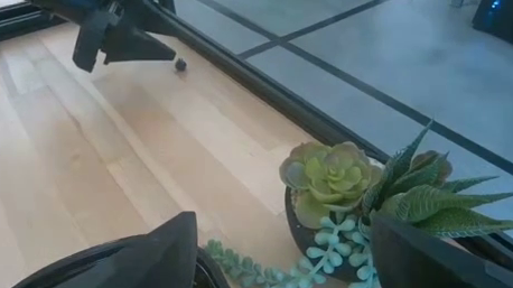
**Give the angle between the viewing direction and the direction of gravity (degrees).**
48

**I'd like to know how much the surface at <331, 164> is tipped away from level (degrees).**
10

